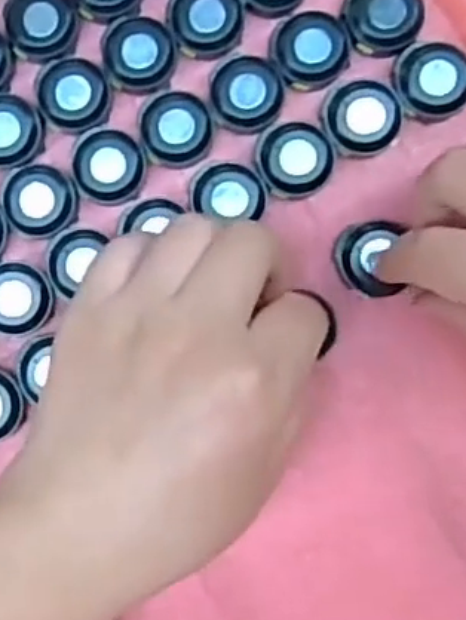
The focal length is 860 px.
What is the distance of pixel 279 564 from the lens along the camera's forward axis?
0.346 m

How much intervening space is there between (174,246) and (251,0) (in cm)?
12.2

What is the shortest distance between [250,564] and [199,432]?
0.111 m

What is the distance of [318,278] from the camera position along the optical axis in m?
0.345

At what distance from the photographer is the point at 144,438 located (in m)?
0.256

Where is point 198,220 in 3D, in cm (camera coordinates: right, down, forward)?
(-1.2, -3.0, 28.4)

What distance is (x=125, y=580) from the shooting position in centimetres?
26.7

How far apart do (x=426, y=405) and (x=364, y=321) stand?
0.130 feet

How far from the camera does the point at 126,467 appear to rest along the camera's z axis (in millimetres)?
256

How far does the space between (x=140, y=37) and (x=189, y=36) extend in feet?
0.064

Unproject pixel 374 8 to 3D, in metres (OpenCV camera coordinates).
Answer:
(0.054, -0.117, 0.340)

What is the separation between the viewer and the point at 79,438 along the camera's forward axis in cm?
26.0

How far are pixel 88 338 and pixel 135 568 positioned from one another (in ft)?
0.236

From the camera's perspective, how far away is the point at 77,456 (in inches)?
10.19

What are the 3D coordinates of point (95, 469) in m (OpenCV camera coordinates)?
(-0.041, 0.048, 0.257)

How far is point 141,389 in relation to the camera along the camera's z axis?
258 mm

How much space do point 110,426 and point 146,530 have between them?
0.033 metres

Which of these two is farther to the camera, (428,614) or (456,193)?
(428,614)

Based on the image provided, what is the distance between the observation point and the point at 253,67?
33.7 cm
